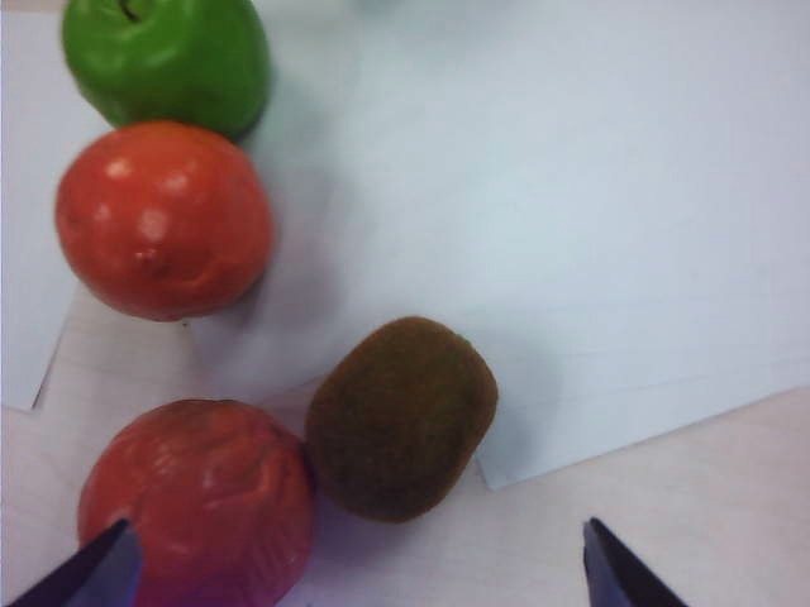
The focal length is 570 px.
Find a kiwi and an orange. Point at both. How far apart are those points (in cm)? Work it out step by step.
Kiwi: pixel (401, 417), depth ~ 18.3 cm
Orange: pixel (196, 498), depth ~ 17.0 cm
Offset in the image plane ~ 6.3 cm
Depth offset = 18.3 - 17.0 = 1.3 cm
Straight-line distance = sqrt(offset in the image plane**2 + depth offset**2) = sqrt(6.3**2 + 1.3**2) = 6.4 cm
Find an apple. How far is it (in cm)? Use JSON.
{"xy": [171, 57], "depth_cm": 21.6}
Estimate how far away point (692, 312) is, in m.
0.221
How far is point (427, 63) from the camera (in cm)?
27.0
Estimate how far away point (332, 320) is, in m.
0.250
